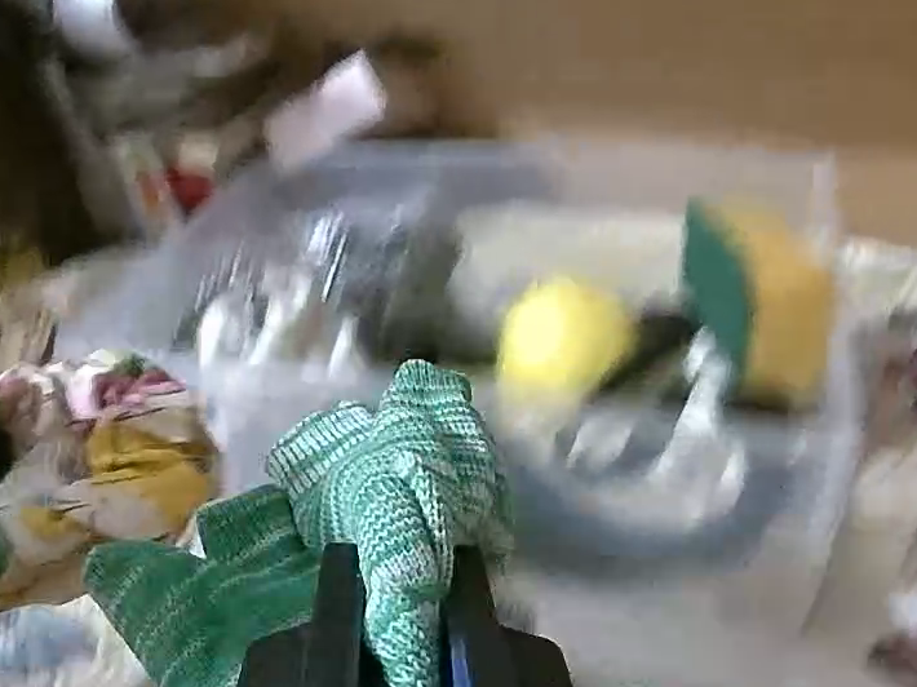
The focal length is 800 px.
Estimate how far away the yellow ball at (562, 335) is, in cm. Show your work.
Actual span ≈ 4.6 cm
Opposite edges: (501, 325), (632, 347)
Span in pixels = sqrt((632 - 501)^2 + (347 - 325)^2) = 133 px
Depth = focal length * actual span / span in pixels = 800 * 4.6 / 133 = 27.7 cm
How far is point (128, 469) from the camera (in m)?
0.183
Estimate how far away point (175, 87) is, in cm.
38.1
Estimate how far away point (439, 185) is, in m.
0.353
